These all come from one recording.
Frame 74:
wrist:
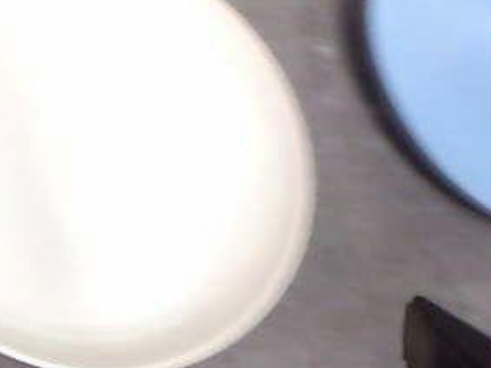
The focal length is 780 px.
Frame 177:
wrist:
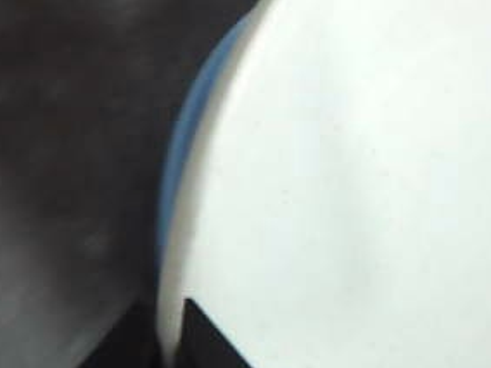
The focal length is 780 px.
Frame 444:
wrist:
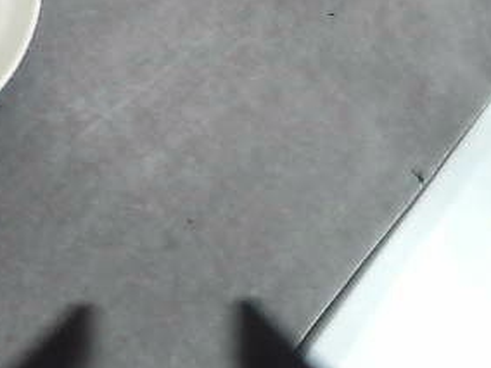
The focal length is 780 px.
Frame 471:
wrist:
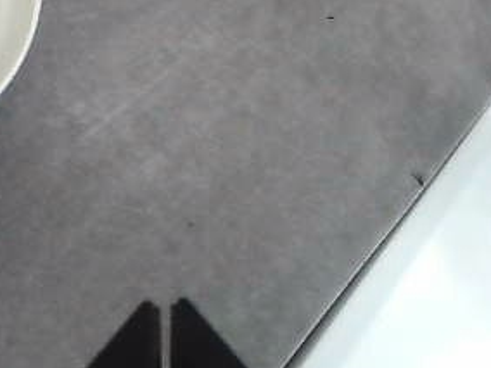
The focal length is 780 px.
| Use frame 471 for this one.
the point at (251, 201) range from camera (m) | 0.398 |
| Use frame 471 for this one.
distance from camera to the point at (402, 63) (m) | 0.478 |
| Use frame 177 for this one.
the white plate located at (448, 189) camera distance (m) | 0.167 |
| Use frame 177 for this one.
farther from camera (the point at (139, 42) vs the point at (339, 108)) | point at (139, 42) |
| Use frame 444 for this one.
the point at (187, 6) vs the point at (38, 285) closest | point at (38, 285) |
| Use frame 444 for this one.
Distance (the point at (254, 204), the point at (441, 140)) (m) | 0.140 |
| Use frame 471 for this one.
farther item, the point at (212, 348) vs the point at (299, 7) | point at (299, 7) |
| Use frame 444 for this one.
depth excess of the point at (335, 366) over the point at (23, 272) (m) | 0.068 |
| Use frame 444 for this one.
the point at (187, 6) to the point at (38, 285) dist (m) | 0.168 |
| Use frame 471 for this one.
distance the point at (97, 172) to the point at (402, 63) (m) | 0.211 |
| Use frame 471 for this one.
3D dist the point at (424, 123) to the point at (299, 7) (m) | 0.101 |
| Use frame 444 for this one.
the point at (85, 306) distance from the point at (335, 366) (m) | 0.132 |
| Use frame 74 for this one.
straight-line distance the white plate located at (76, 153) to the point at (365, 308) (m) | 0.159 |
